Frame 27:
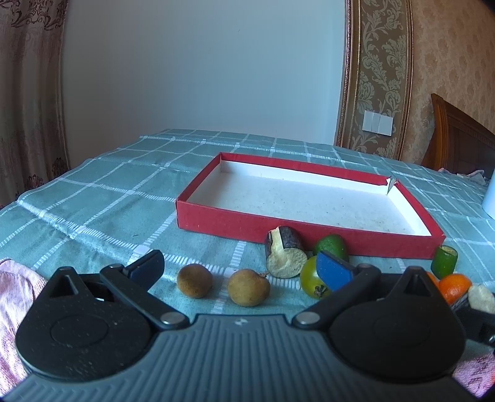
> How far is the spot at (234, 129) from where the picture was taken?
around 921 mm
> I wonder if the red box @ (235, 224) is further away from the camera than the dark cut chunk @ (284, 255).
yes
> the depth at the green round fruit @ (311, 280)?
around 162 mm
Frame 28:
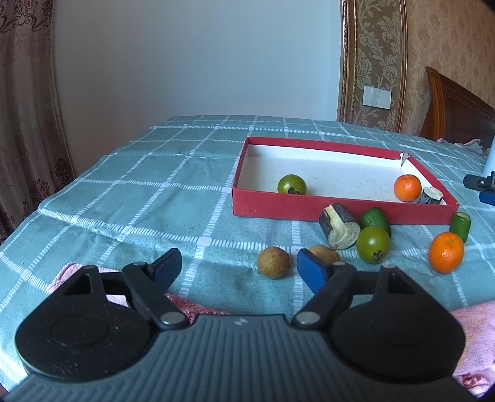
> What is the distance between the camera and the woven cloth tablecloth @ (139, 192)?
around 306 mm
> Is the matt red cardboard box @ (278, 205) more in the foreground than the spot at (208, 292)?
no
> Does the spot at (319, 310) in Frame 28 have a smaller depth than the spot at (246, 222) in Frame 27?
yes
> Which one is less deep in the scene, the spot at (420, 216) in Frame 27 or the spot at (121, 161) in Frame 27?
the spot at (420, 216) in Frame 27
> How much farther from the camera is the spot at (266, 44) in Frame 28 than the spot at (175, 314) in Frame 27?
708 mm
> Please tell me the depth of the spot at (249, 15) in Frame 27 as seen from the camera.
around 719 mm
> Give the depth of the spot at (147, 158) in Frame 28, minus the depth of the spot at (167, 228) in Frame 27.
164 mm
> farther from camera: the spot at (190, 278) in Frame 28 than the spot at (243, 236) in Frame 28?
no
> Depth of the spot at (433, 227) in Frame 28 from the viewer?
around 227 mm
